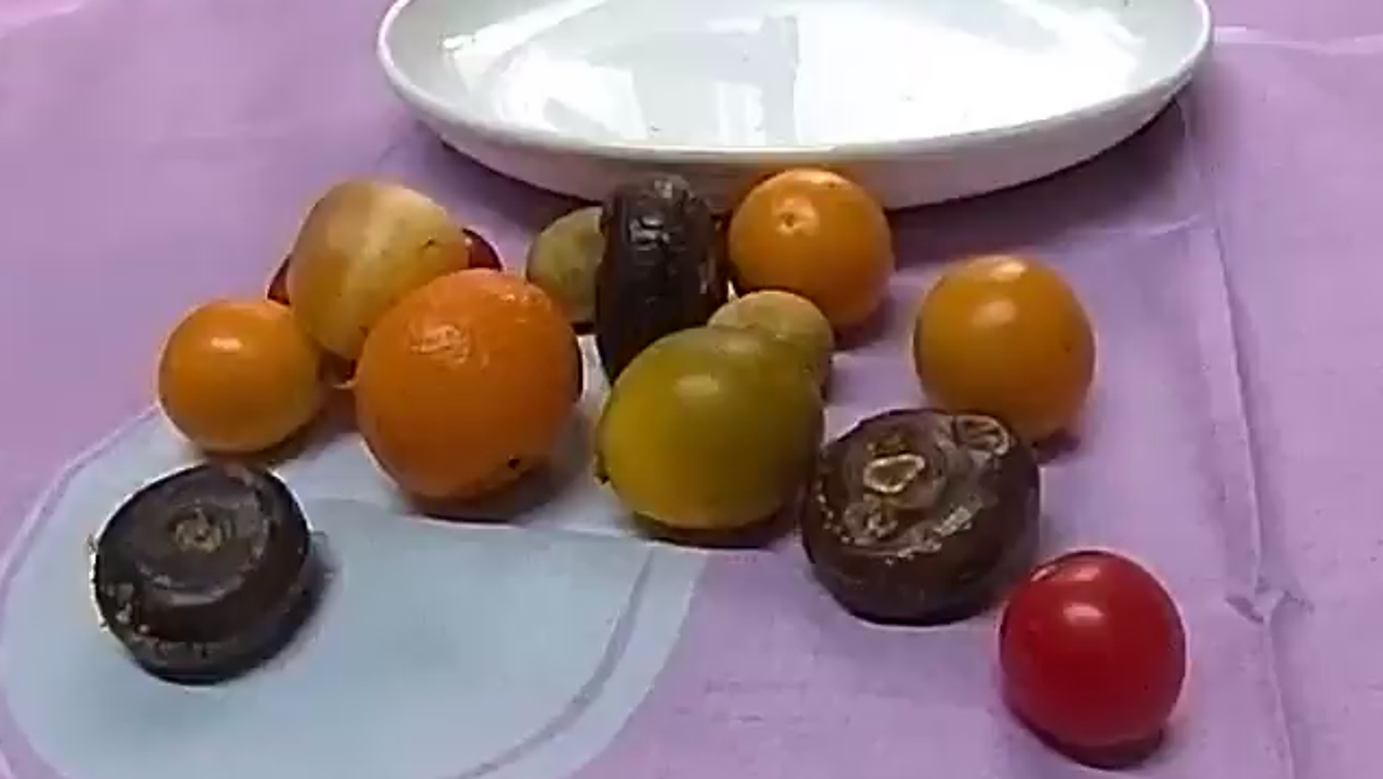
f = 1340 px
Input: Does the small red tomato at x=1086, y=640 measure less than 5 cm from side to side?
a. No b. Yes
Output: b
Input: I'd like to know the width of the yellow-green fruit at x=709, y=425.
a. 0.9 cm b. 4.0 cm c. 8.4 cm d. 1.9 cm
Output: b
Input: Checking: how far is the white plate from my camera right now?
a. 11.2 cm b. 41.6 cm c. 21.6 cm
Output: b
